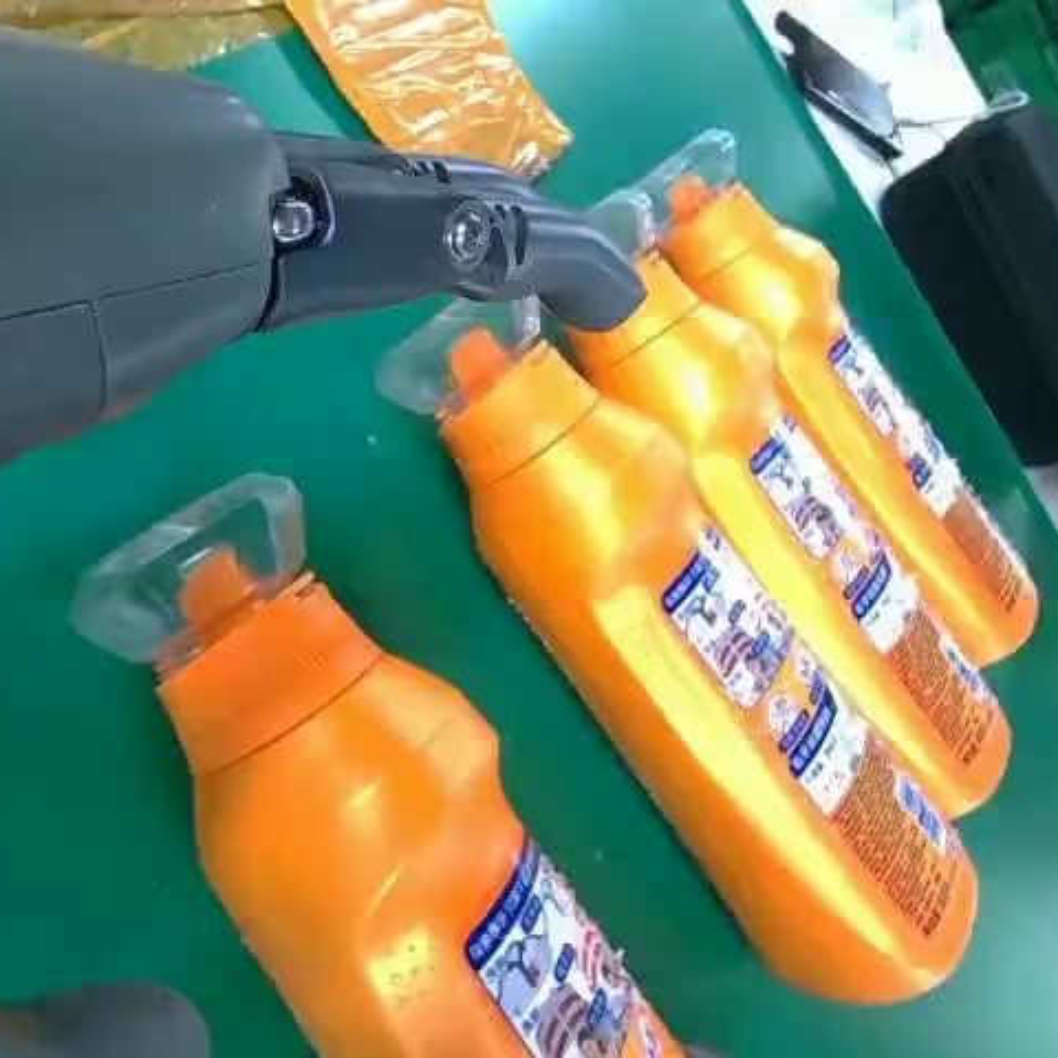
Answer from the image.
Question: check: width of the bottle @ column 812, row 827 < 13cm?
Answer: Yes

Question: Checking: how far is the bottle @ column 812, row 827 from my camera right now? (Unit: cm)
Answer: Somewhere near 30.6cm.

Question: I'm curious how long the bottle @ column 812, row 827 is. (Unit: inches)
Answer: Somewhere around 11.0in.

